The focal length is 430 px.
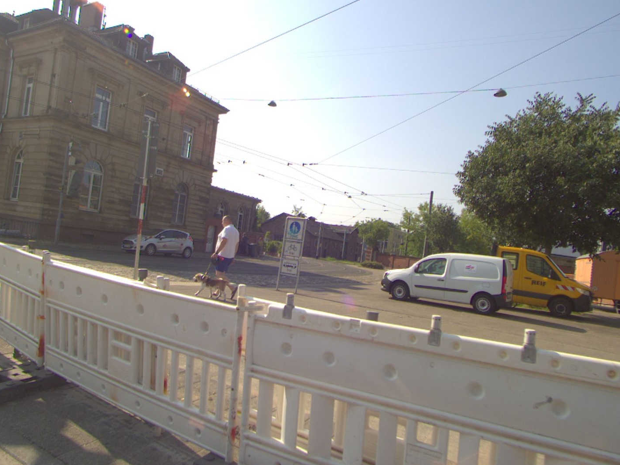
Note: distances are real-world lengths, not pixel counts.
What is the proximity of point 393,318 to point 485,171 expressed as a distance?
480 inches

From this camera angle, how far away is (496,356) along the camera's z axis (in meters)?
6.95

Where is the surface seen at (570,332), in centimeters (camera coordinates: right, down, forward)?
(691, 258, 1200)

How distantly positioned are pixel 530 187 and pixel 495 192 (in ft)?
7.24

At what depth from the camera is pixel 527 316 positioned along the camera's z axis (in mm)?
14912

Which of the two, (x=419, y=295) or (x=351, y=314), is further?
(x=419, y=295)

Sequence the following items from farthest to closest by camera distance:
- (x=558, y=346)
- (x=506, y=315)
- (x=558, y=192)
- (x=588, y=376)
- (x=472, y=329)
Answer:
(x=558, y=192)
(x=506, y=315)
(x=472, y=329)
(x=558, y=346)
(x=588, y=376)

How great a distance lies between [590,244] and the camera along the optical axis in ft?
59.8

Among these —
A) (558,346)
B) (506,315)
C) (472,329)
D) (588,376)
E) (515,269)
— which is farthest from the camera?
(515,269)

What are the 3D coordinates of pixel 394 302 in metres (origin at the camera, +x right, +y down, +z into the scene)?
(2.69, 2.18, 14.03)

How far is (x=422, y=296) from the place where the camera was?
48.9 ft

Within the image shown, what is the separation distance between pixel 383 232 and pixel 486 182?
3732 centimetres

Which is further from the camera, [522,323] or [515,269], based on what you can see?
[515,269]

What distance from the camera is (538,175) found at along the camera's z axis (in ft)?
60.6

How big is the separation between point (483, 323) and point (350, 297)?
4160 mm

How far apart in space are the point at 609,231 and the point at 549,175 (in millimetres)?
2990

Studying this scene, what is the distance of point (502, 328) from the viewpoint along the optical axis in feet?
36.3

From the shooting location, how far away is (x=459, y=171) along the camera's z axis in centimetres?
1976

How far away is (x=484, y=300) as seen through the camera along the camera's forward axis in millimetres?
13908

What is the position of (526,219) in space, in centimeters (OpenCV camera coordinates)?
(878, -50, 1832)

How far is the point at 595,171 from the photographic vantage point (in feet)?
54.2

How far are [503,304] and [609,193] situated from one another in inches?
264

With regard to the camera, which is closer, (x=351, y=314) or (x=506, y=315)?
(x=351, y=314)
